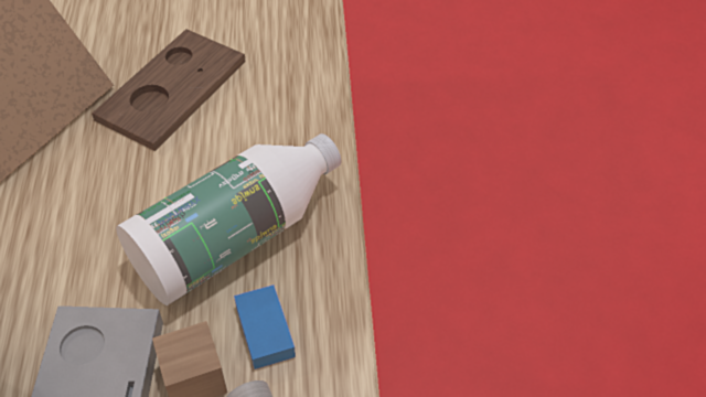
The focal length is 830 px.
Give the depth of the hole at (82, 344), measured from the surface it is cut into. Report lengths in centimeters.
About 0.4 cm
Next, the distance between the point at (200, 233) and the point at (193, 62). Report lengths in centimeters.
About 23.9 cm
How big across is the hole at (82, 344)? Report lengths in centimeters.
About 3.0 cm
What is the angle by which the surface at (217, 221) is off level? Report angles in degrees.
About 37 degrees
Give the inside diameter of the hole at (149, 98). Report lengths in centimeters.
About 3.4 cm
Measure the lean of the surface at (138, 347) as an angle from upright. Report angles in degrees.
About 90 degrees
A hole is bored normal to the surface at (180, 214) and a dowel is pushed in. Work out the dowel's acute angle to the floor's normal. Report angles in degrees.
About 5 degrees
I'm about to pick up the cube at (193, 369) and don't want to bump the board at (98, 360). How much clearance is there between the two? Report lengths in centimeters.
About 0.5 cm
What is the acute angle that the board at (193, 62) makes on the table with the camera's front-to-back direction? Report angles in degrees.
About 30 degrees
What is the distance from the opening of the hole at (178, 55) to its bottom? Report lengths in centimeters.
About 0.7 cm
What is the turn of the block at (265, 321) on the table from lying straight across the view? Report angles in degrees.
About 71 degrees
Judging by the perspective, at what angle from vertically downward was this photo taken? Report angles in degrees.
About 39 degrees
